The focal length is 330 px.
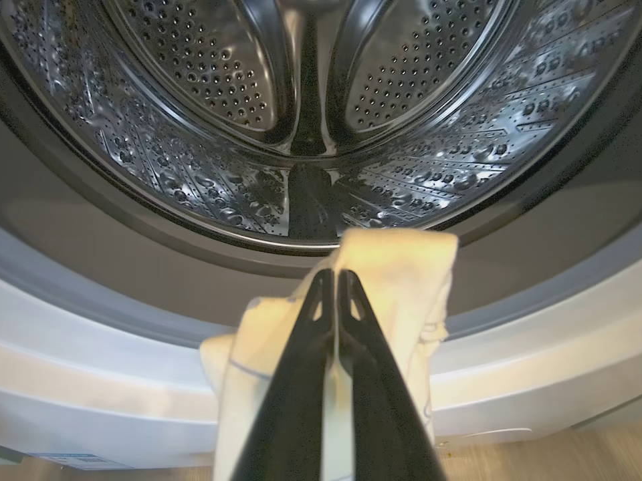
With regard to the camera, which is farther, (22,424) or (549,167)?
(22,424)

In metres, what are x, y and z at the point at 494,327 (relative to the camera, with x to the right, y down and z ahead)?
(0.104, 0.052, 0.190)

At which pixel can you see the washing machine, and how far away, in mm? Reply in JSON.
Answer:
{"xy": [45, 374], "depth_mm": 196}

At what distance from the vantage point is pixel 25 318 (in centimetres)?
15.8

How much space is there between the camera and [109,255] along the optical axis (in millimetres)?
172

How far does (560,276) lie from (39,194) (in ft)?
0.819

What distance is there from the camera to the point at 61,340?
177 mm

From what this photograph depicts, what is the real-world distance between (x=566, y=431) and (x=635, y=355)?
39.6 cm

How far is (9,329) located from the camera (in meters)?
0.165

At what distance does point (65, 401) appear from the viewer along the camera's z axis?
0.672 feet

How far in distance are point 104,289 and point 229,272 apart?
0.070 metres

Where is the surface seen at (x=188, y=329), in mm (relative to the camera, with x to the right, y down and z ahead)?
(-70, 48, 178)

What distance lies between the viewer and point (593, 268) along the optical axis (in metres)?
0.142

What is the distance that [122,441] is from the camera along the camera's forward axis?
0.288 metres

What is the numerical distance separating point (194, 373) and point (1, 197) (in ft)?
0.473

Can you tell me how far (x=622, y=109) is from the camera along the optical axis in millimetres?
130

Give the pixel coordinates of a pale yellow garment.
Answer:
(403, 268)
